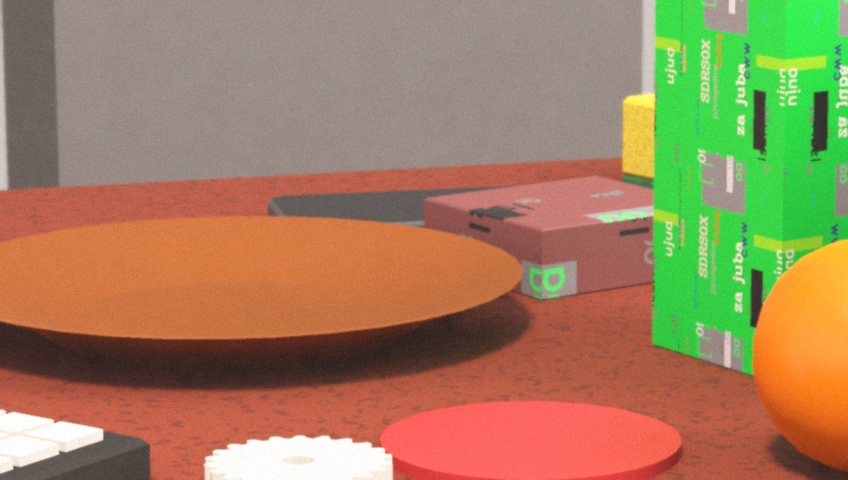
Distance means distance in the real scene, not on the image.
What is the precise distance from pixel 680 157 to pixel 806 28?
0.07 m

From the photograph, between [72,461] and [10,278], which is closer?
[72,461]

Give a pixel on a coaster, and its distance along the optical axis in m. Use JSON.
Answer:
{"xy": [531, 443], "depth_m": 0.922}

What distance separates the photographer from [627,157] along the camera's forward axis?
1.35 metres

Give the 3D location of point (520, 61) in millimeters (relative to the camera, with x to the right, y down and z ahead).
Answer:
(71, -132, 2275)

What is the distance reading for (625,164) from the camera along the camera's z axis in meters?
1.35

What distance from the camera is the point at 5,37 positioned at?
2453 millimetres

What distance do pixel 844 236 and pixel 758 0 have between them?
0.08 m

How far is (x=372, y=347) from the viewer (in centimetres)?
104.9

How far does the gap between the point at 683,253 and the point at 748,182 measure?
45 mm

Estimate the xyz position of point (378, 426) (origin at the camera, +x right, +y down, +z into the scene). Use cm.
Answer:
(-1.4, 5.8, 95.8)

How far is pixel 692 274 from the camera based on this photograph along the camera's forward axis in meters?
1.04

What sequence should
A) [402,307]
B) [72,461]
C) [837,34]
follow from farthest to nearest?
[402,307], [837,34], [72,461]

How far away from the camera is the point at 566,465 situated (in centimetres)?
89.8

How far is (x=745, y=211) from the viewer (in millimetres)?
1010

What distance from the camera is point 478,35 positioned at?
2263 mm

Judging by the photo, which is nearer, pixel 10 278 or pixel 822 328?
pixel 822 328

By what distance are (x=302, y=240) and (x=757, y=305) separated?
0.22 meters
